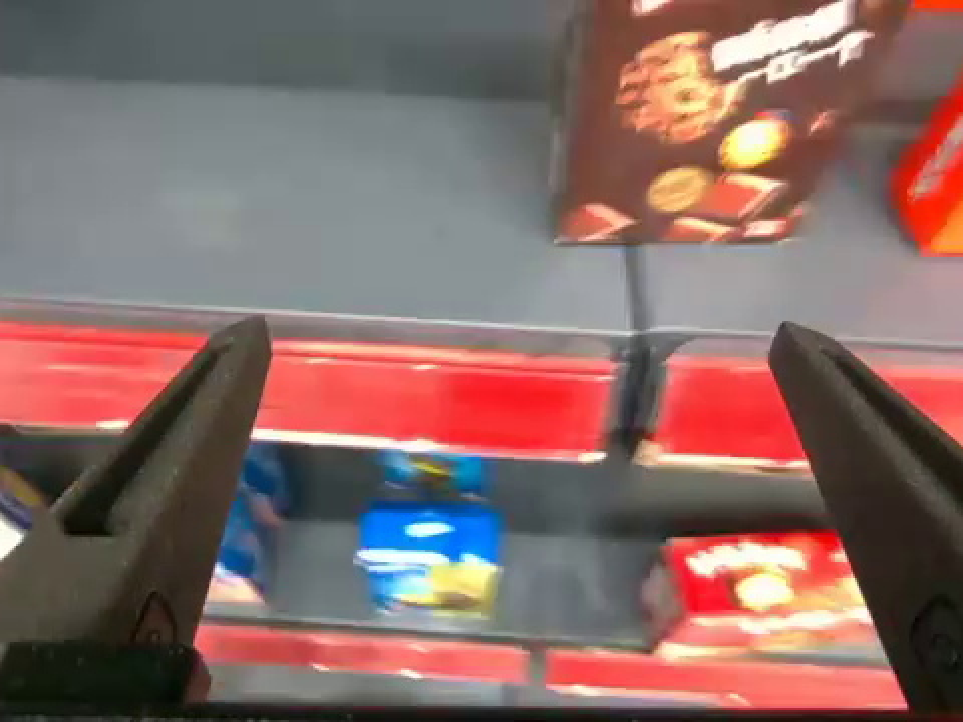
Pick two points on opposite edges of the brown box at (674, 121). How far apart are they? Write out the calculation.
Real size ≈ 9.2 cm
Opposite edges: (558, 121), (845, 121)
Size in pixels = 845 - 558 = 287 px
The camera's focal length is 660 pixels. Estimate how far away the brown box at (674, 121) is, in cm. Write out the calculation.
Depth = focal length · real size / size in pixels = 660 · 9.2 / 287 = 21.2 cm
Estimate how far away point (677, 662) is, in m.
0.560
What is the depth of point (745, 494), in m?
0.638
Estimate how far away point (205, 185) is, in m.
0.272
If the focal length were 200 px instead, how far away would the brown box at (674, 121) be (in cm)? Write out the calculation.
Depth = focal length · real size / size in pixels = 200 · 9.2 / 287 = 6.4 cm
